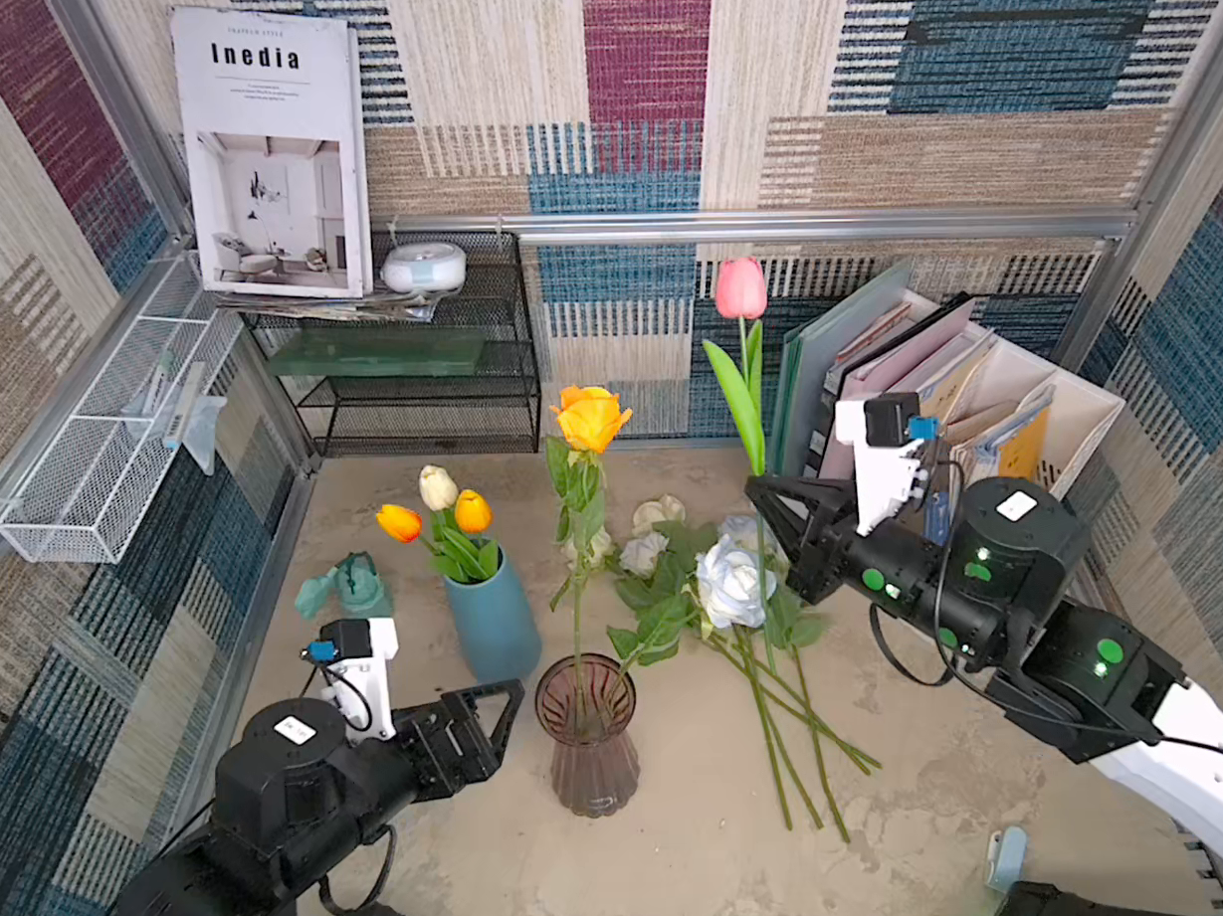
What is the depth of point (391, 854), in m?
0.54
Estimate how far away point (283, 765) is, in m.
0.43
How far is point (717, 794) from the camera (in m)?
0.88
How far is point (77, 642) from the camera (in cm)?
76.5
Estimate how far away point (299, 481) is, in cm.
126.2
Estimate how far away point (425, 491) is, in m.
0.75
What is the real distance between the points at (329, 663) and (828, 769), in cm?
60.0
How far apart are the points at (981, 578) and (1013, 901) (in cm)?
43.5
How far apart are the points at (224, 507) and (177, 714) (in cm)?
28.1
